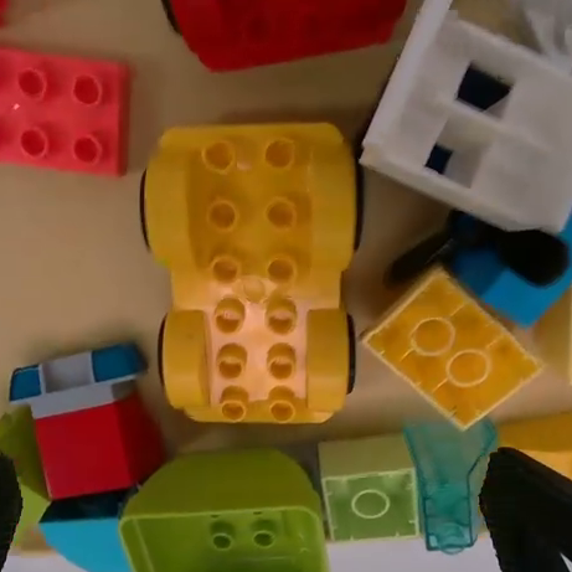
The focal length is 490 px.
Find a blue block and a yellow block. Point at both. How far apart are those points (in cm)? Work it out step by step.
Blue block: pixel (78, 526), depth ~ 17.6 cm
Yellow block: pixel (439, 340), depth ~ 14.9 cm
Offset across the image ~ 14.0 cm
Depth offset = 17.6 - 14.9 = 2.7 cm
Straight-line distance = sqrt(offset across the image**2 + depth offset**2) = sqrt(14.0**2 + 2.7**2) = 14.3 cm
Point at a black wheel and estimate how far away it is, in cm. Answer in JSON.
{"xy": [351, 323], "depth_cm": 15.3}
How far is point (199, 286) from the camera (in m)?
0.149
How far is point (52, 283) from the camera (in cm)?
17.5
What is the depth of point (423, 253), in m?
0.150
